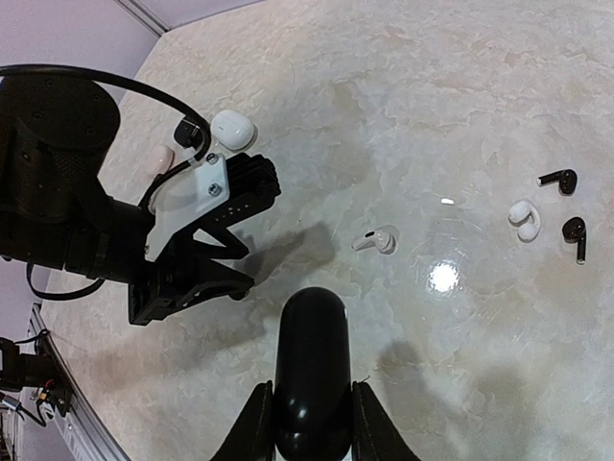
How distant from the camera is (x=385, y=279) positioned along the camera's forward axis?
0.240m

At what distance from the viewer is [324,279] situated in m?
0.262

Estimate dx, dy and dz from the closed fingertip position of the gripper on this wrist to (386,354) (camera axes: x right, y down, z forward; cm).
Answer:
(5.5, 3.8, 12.9)

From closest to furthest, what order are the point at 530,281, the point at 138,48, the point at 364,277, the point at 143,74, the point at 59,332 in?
the point at 530,281, the point at 364,277, the point at 59,332, the point at 143,74, the point at 138,48

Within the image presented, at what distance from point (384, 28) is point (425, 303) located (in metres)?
0.295

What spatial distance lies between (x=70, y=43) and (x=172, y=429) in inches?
29.37

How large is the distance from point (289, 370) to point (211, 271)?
151mm

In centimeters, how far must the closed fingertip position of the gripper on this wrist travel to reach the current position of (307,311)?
2.8

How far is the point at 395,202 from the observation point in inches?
9.98

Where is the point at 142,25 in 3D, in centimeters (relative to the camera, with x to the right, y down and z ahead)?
(-40.6, -49.8, 62.1)

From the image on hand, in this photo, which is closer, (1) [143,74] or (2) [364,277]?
(2) [364,277]

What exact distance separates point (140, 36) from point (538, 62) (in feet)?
2.650

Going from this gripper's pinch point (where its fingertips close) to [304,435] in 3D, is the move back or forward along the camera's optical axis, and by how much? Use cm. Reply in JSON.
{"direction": "back", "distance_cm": 1.9}

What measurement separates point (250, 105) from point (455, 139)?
0.241 meters

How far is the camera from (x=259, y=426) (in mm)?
68

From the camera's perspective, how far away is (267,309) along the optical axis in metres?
0.279

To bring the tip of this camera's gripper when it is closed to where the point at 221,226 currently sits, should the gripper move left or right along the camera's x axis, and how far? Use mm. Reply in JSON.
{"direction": "left", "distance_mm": 55}

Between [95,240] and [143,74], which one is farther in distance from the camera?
[143,74]

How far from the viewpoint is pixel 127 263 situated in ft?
0.633

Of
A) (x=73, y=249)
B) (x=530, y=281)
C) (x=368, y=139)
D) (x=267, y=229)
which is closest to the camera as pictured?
(x=73, y=249)

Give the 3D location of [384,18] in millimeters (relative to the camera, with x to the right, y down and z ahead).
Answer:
(88, -245, 321)

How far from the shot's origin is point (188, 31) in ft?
1.824

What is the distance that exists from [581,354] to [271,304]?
0.249 m

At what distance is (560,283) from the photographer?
0.177 meters

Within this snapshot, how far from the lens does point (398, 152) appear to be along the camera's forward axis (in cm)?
26.5

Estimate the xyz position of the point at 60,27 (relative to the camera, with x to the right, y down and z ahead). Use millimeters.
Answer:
(-526, -429, 463)

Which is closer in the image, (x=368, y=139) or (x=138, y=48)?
(x=368, y=139)
